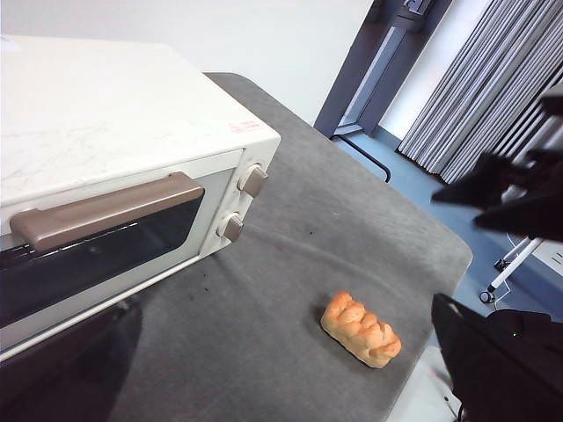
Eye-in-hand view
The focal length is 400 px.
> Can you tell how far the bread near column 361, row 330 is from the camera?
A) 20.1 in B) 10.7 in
A)
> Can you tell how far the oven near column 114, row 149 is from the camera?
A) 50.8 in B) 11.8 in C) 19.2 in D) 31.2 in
B)
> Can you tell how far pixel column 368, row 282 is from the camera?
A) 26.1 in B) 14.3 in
A)
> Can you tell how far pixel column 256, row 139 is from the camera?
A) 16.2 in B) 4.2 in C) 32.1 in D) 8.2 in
A)
